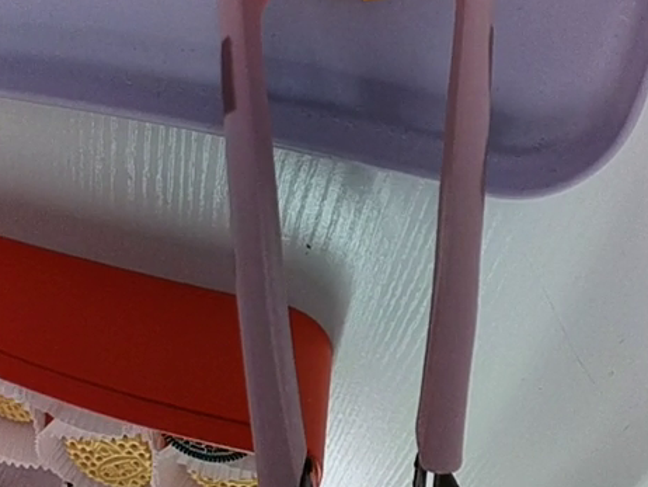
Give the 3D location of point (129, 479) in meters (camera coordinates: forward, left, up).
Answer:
(0.204, 0.097, -0.114)

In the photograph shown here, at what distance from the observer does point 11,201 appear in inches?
6.03

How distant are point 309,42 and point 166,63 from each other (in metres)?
0.041

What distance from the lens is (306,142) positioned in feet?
0.394

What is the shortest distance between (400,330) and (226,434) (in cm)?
7.4

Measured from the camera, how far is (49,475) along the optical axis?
0.217m

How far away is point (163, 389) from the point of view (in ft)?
0.404

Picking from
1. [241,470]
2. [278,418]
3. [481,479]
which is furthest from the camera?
[481,479]

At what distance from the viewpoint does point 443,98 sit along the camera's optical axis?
0.122 metres

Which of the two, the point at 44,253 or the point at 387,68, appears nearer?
the point at 387,68

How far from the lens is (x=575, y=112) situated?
119 millimetres

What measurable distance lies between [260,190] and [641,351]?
172 mm

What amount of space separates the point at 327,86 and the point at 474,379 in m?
0.123

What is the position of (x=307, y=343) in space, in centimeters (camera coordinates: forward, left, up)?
(15.6, 0.5, -3.3)

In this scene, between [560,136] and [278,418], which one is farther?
[560,136]

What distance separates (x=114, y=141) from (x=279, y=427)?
0.344ft

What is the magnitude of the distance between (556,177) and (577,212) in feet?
0.081

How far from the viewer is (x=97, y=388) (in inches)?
4.66

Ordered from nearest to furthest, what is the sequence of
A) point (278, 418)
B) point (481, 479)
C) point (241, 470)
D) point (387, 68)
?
point (278, 418) → point (387, 68) → point (241, 470) → point (481, 479)

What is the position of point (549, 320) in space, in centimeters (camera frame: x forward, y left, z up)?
(15.9, -8.1, -2.8)

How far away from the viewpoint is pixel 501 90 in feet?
0.390

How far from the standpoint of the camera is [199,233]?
153 mm

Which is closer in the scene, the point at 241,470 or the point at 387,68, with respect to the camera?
the point at 387,68
